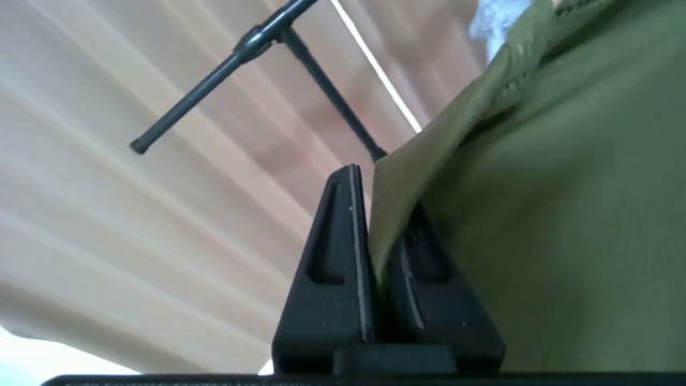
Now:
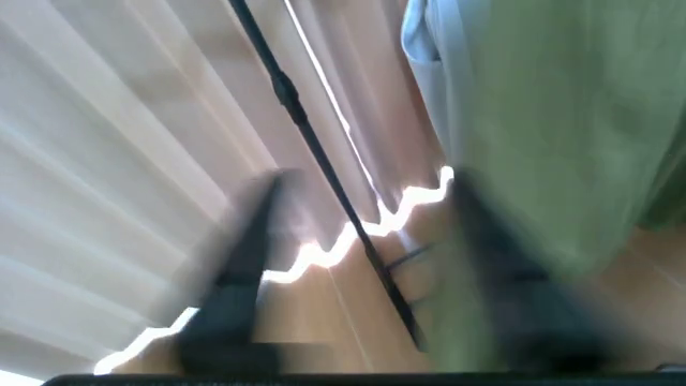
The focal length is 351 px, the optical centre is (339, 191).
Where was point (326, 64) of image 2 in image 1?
[419, 116]
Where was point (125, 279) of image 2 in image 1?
[255, 315]
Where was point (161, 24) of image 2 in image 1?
[275, 108]
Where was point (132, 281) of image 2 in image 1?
[260, 316]
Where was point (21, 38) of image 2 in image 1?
[181, 137]
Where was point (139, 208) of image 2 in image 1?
[264, 256]
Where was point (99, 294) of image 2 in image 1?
[235, 327]
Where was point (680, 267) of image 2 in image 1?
out of view
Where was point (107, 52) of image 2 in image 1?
[236, 136]
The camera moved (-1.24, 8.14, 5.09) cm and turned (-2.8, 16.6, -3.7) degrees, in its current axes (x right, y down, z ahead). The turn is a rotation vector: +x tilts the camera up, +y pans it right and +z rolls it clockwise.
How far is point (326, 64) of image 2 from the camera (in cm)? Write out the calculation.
In image 1: (419, 116)
Lens distortion: small
Without the rotation = (419, 116) rotated by (2.8, -16.6, 3.7) degrees = (321, 102)
Parallax in y = 102 - 64 = 38 px
Pixels from centre = 102 - 191 = -89 px
Depth = (focal length · move down - pixels from centre · move ahead) / parallax = (351 · 8.14 - (-89) · 5.09) / 38 = (2857.14 - (-453.01)) / 38 = 3310.15 / 38 = 87.1 cm
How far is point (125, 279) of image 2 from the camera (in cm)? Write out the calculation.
In image 1: (255, 315)
Lens distortion: small
Without the rotation = (255, 315) rotated by (2.8, -16.6, 3.7) degrees = (130, 300)
Parallax in y = 300 - 279 = 21 px
Pixels from centre = 300 - 191 = 109 px
Depth = (focal length · move down - pixels from centre · move ahead) / parallax = (351 · 8.14 - 109 · 5.09) / 21 = (2857.14 - 554.81) / 21 = 2302.33 / 21 = 109.6 cm
